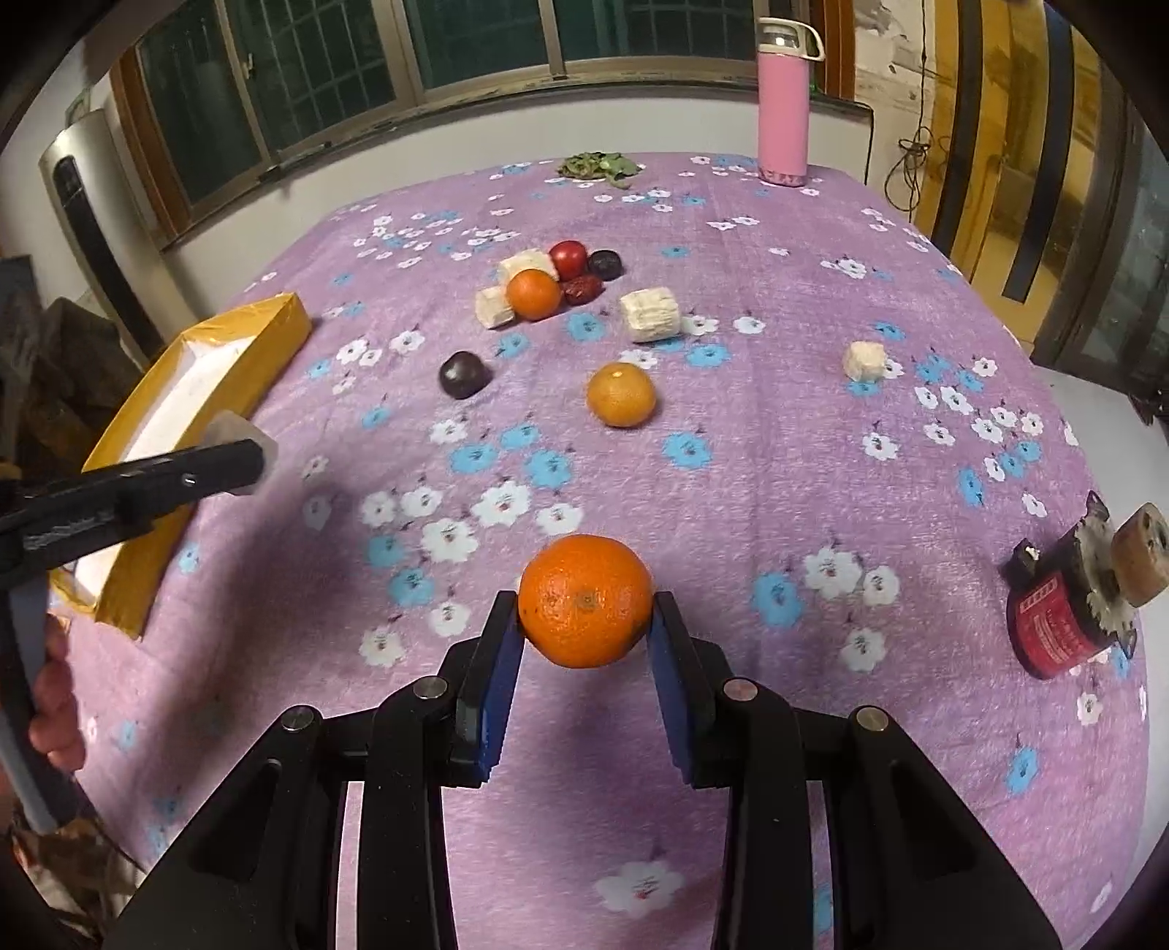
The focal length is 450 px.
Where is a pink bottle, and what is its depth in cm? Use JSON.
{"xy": [785, 143], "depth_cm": 38.5}
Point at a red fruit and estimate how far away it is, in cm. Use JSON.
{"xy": [570, 255], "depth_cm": 28.8}
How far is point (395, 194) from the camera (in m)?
0.542
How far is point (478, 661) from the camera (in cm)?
8.5
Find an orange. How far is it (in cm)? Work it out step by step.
Pixel: (586, 592)
Edges: (518, 601), (652, 601)
Apparent span = 652 - 518 = 134 px
Physical span ~ 3.3 cm
Depth = focal length * physical span / apparent span = 450 * 3.3 / 134 = 11.1 cm
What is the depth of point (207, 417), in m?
0.231
